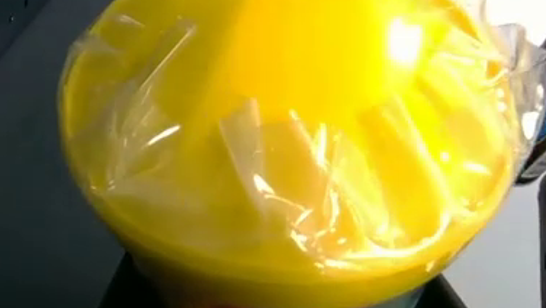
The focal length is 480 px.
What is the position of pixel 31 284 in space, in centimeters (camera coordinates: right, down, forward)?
(-13.6, 7.3, 25.2)

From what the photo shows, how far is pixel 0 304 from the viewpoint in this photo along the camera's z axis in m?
0.243

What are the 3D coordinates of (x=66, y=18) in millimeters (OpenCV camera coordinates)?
(-179, -117, 409)

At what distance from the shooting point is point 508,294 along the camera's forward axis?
0.456 meters

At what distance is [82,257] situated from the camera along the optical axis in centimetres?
26.5

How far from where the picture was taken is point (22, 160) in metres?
0.306

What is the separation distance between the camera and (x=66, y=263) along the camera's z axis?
262 mm

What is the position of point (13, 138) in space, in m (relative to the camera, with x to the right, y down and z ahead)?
(-0.179, -0.011, 0.317)

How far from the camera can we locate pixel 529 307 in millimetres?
451

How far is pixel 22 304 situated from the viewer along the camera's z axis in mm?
244

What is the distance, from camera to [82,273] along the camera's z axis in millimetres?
259

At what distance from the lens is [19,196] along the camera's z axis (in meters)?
0.287
